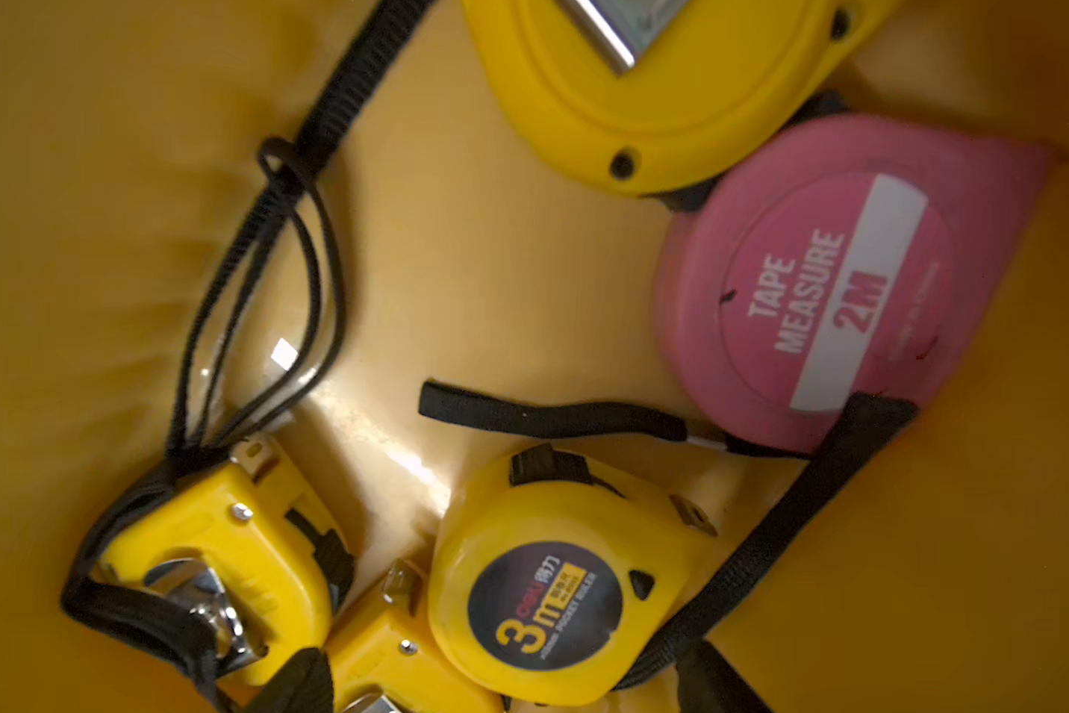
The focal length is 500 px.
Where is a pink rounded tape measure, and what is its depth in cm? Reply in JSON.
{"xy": [831, 274], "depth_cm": 9.7}
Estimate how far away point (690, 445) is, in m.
0.13
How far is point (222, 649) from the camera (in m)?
0.13
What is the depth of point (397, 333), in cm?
12.3
